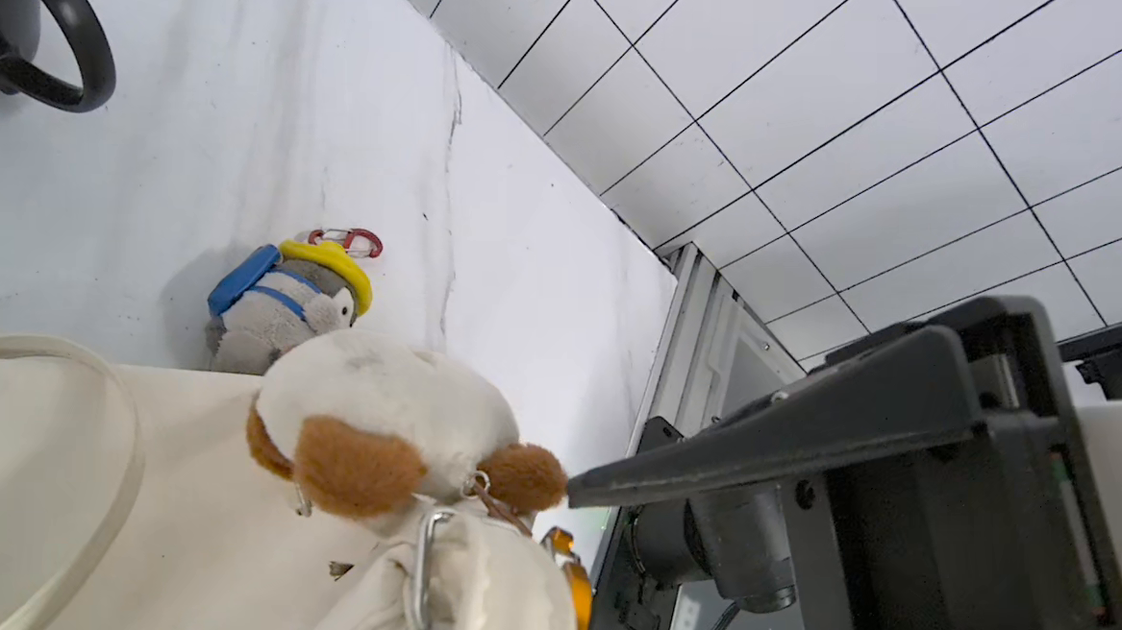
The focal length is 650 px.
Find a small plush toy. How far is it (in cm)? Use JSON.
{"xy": [298, 292], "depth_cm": 34.8}
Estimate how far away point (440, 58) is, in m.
0.519
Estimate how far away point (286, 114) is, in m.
0.420
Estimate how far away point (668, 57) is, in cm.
52.6
